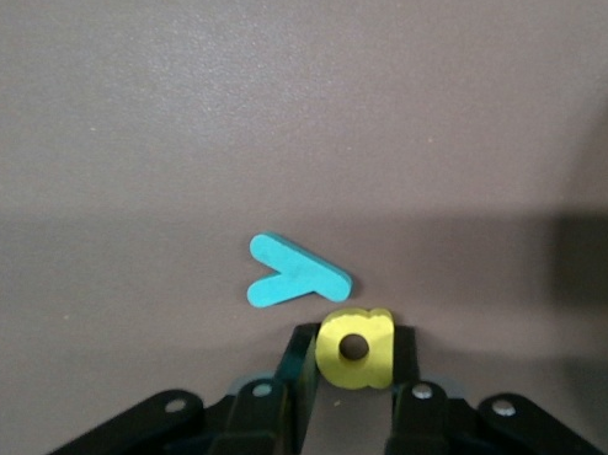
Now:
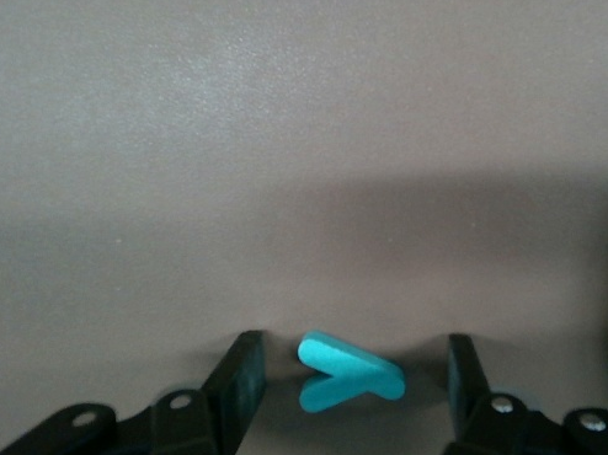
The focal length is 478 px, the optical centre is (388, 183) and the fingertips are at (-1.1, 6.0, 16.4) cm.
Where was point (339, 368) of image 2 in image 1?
[287, 265]
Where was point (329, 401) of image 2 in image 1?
[275, 298]
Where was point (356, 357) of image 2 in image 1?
[306, 257]
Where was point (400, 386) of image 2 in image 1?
[344, 290]
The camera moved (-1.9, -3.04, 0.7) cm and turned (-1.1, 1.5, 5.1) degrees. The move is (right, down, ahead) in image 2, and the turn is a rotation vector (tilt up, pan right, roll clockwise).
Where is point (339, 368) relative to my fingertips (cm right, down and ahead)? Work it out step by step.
Match in image 1: (287, 265)
Lens distortion: small
Without the rotation = (287, 265) rotated by (1.1, -1.5, -5.1) degrees = (282, 265)
Disparity in y = 265 - 368 = -103 px
Pixels from centre = 265 - 183 = 82 px
Depth = (focal length * move down - pixels from centre * move ahead) / disparity = (478 * (-3.04) - 82 * 0.7) / (-103) = (-1453.12 - 57.4) / (-103) = -1510.52 / (-103) = 14.7 cm
Right of the camera = (x - centre x) * depth / focal length = (339 - 388) * 14.7 / 478 = -1.5 cm
Down from the camera = (y - centre y) * depth / focal length = (368 - 183) * 14.7 / 478 = 5.7 cm
Offset = (right, down, depth) - fingertips = (-1.5, 5.7, 14.7) - (-1.1, 6.0, 16.4) = (-0.4, -0.3, -1.7) cm
Would closing now pinch that exact spot? yes
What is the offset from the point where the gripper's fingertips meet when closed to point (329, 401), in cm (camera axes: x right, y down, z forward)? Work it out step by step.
Match in image 1: (275, 298)
Lens distortion: small
Without the rotation = (275, 298) rotated by (1.1, -1.5, -5.1) degrees = (273, 299)
Disparity in y = 299 - 401 = -102 px
Pixels from centre = 299 - 183 = 116 px
Depth = (focal length * move down - pixels from centre * move ahead) / disparity = (478 * (-3.04) - 116 * 0.7) / (-102) = (-1453.12 - 81.2) / (-102) = -1534.32 / (-102) = 15.0 cm
Right of the camera = (x - centre x) * depth / focal length = (329 - 388) * 15.0 / 478 = -1.9 cm
Down from the camera = (y - centre y) * depth / focal length = (401 - 183) * 15.0 / 478 = 6.8 cm
Offset = (right, down, depth) - fingertips = (-1.9, 6.8, 15.0) - (-1.1, 6.0, 16.4) = (-0.8, 0.8, -1.4) cm
Would closing now pinch that exact spot? yes
